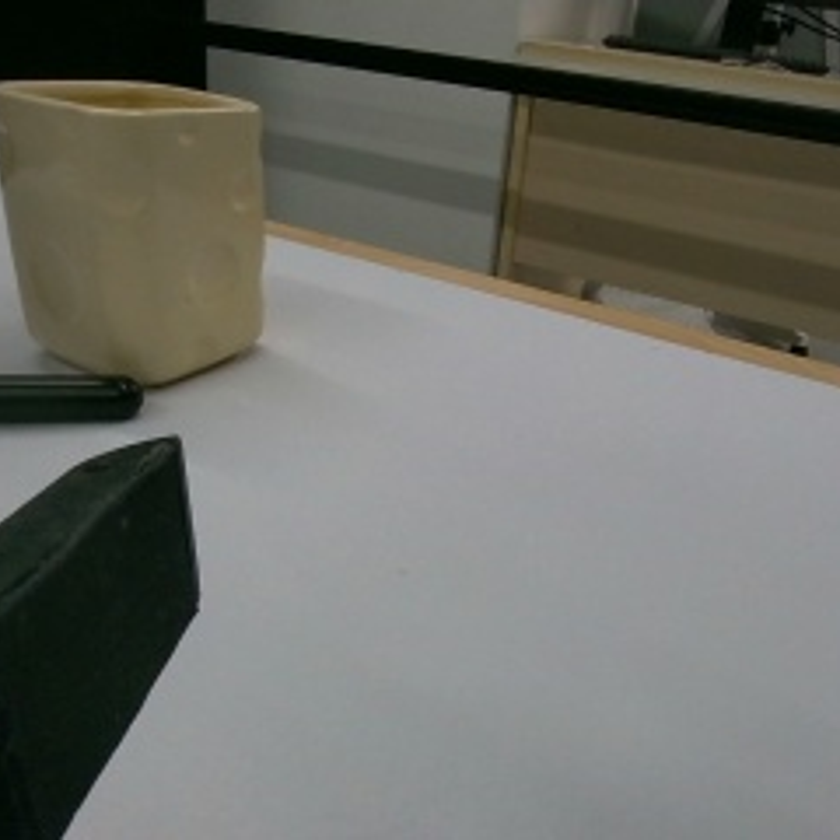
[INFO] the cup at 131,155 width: 9.9 centimetres.
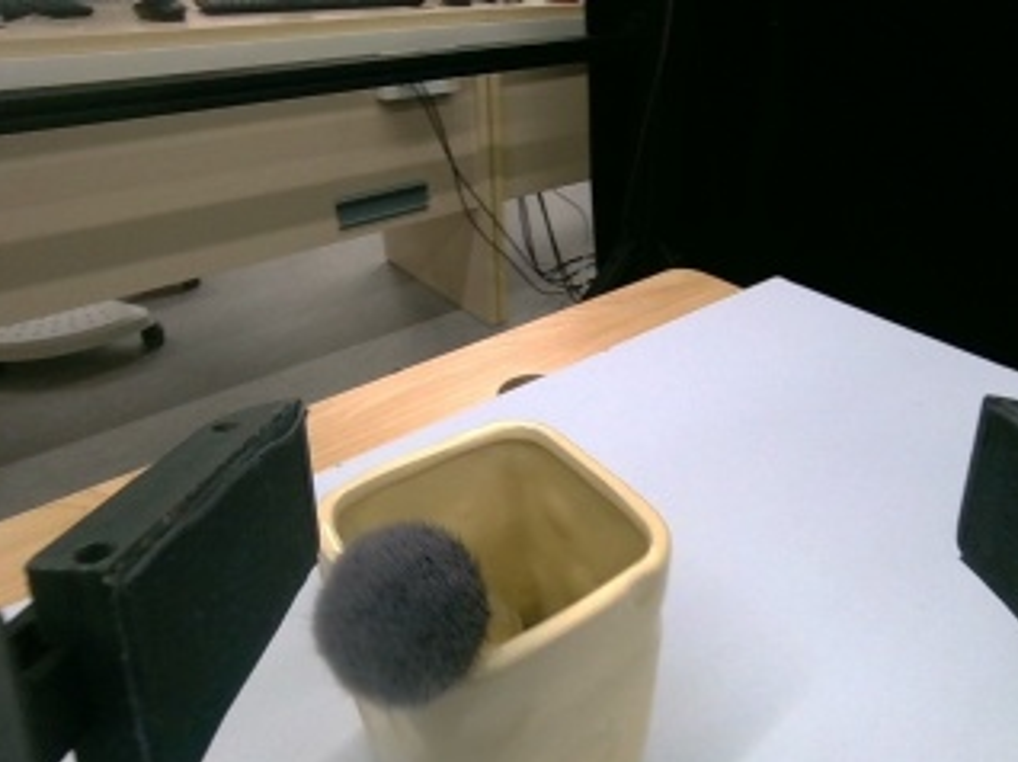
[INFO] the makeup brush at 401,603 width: 3.1 centimetres.
